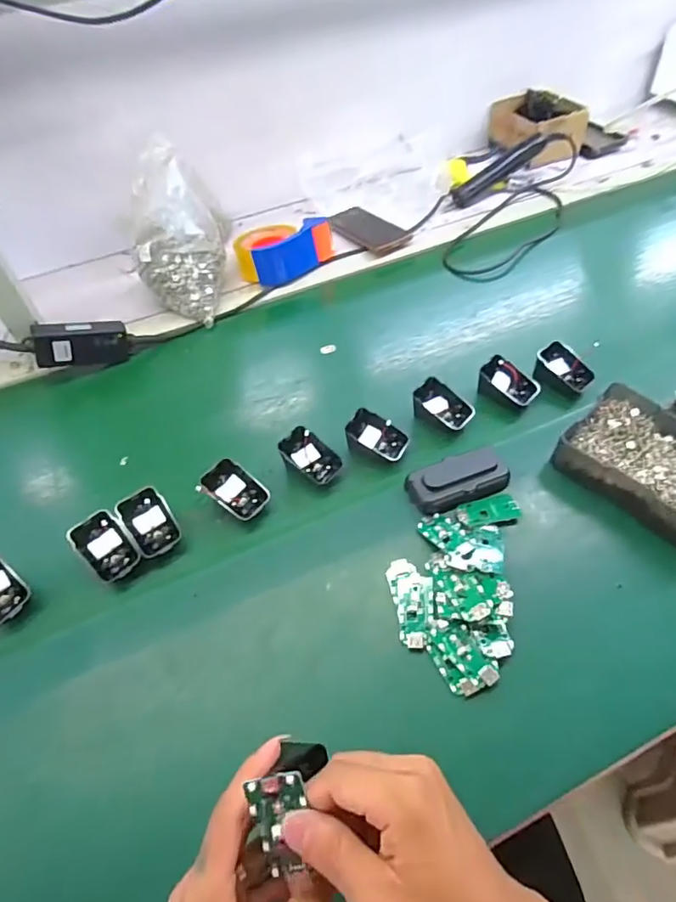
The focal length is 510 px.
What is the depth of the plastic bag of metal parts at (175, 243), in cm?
72.0
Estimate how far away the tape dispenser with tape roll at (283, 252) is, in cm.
81.7
